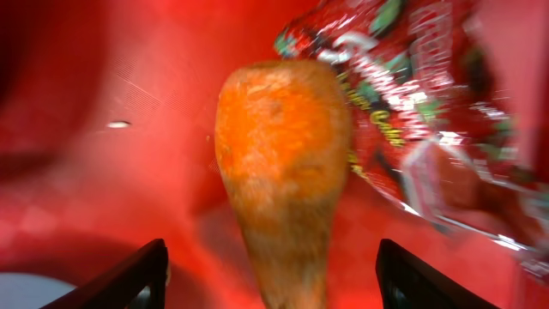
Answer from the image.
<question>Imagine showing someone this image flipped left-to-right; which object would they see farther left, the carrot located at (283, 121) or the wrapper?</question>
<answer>the wrapper</answer>
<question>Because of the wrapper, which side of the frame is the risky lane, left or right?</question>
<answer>right</answer>
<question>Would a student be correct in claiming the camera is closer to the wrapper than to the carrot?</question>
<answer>no</answer>
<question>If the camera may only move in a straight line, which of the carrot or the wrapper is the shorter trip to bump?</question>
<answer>the carrot</answer>
